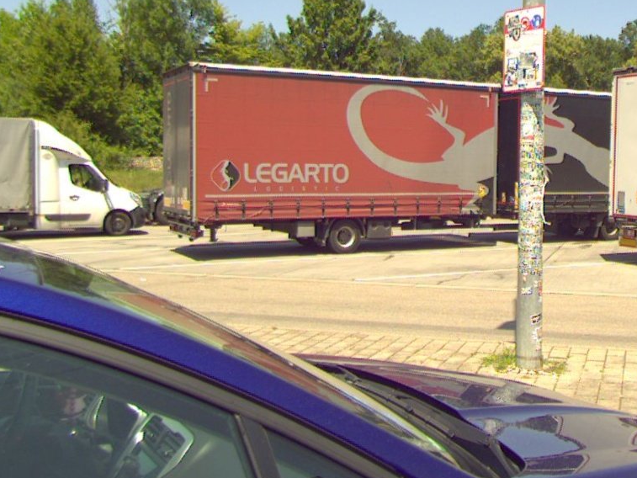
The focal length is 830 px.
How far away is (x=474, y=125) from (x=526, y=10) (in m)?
14.4

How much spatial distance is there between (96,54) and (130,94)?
3.65 metres

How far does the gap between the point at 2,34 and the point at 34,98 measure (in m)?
7.94

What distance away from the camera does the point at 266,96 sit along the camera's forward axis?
1826cm

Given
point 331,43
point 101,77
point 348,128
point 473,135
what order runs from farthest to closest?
1. point 331,43
2. point 101,77
3. point 473,135
4. point 348,128

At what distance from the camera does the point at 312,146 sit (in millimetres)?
18737

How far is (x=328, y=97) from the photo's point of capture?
61.8 ft

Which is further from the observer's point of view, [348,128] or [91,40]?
[91,40]

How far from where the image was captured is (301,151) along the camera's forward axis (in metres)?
18.7

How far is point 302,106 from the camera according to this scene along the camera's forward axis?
18.6 m

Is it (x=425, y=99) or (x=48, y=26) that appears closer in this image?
(x=425, y=99)

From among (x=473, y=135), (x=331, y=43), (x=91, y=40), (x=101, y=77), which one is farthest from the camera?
(x=331, y=43)

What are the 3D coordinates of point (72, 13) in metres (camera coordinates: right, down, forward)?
(-12.53, -11.27, 44.44)

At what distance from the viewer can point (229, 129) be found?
59.0 feet

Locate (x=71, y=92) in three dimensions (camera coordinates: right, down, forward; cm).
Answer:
(-1066, -623, 3782)

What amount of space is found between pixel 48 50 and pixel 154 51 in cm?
502

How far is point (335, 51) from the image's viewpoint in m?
43.7

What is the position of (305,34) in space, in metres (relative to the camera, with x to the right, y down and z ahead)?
(-0.60, -10.41, 43.86)

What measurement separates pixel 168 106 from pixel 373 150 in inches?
184

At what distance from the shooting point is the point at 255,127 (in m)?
18.2

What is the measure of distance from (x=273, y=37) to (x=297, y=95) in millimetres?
28613

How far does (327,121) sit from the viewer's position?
18849 millimetres

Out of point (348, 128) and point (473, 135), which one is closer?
point (348, 128)
